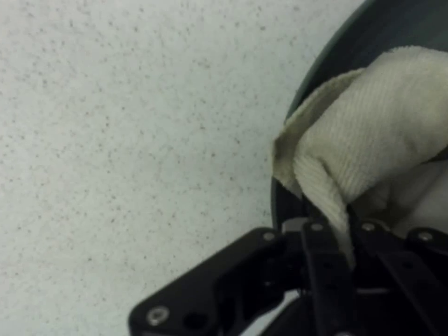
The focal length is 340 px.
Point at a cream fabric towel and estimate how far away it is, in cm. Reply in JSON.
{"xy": [383, 115], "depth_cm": 15.0}
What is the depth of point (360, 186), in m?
0.152
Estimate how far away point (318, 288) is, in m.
0.088
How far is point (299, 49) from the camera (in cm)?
18.2
